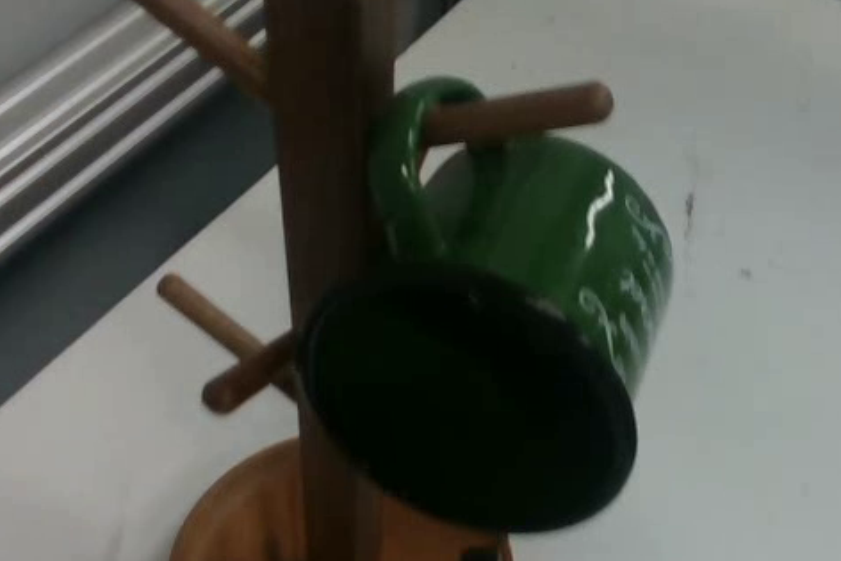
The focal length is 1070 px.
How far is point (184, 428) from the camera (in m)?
0.533
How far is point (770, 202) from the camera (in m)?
0.692
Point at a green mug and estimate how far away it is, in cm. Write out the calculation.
Position in the image: (473, 373)
Endpoints: (372, 270), (644, 367)
Apparent span = sqrt((644 - 372)^2 + (367 - 270)^2) = 289 px
Real span: about 7.3 cm
Distance from the camera = focal length * real span / apparent span = 1070 * 7.3 / 289 = 27.0 cm
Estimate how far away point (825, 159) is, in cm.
72.4
